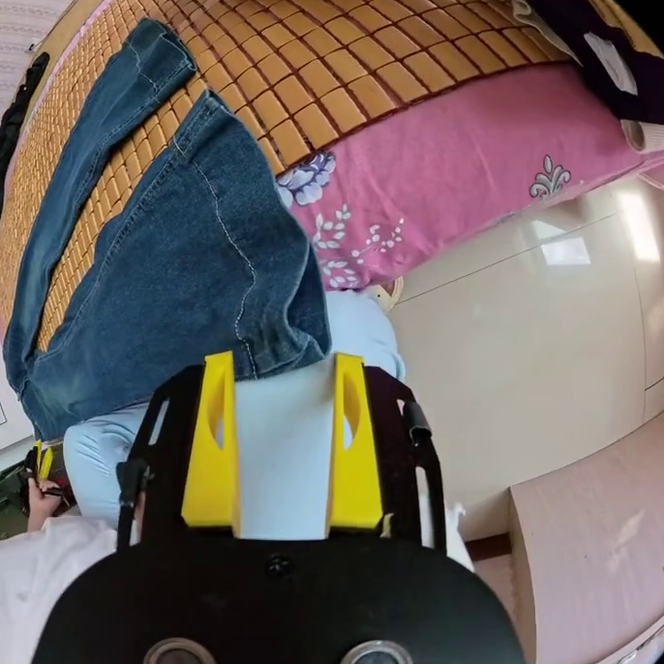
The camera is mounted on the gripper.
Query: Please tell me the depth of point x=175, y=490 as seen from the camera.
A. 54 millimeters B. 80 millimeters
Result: A. 54 millimeters
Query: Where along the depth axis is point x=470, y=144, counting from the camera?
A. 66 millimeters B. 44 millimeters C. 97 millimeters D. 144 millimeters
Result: D. 144 millimeters
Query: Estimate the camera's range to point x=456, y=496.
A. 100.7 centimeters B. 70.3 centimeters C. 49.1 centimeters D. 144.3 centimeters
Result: B. 70.3 centimeters
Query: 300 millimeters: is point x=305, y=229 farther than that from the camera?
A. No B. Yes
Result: A. No
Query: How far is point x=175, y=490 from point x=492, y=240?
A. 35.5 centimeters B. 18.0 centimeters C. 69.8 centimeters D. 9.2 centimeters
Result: C. 69.8 centimeters
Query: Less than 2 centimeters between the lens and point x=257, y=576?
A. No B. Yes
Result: A. No
